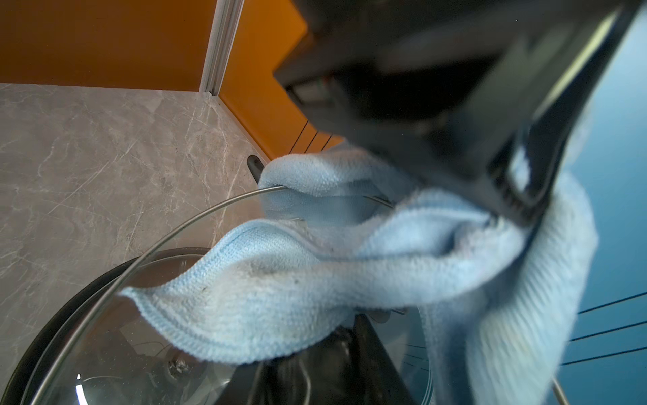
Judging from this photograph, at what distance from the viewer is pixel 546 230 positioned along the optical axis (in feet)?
0.23

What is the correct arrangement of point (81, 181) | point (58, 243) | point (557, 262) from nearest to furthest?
point (557, 262), point (58, 243), point (81, 181)

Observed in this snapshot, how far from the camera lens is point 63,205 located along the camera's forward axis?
33.4 cm

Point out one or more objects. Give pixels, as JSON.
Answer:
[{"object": "cloth", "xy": [280, 291]}]

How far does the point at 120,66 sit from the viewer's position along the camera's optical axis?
52.9cm

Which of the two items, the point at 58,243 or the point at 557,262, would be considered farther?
the point at 58,243

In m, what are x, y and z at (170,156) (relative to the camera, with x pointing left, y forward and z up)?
(0.312, 0.482, 0.083)

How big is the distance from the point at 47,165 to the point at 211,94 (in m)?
0.42

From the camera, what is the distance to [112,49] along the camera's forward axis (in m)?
0.50

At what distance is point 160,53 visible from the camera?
0.57m

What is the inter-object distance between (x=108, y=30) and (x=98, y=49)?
0.04 metres

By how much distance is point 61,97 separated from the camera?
43.3cm

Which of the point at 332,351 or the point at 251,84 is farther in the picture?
the point at 251,84

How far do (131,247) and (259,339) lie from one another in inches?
15.21

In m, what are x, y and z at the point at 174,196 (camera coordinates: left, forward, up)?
(0.271, 0.433, 0.003)

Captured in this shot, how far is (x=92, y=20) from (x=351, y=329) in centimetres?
69.2

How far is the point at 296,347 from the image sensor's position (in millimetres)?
72

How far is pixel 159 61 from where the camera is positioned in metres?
0.58
